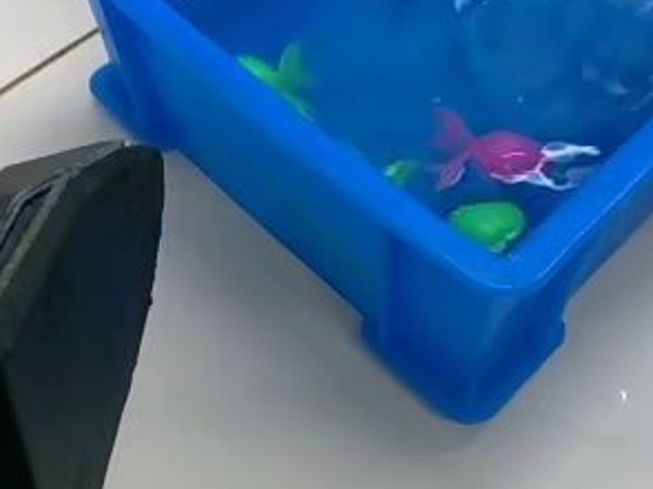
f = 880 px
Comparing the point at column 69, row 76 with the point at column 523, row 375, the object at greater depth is the point at column 69, row 76.
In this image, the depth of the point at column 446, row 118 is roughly 29.3 centimetres.
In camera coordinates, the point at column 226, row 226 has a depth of 29.0 centimetres.
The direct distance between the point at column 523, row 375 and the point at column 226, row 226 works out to 10.6 centimetres.
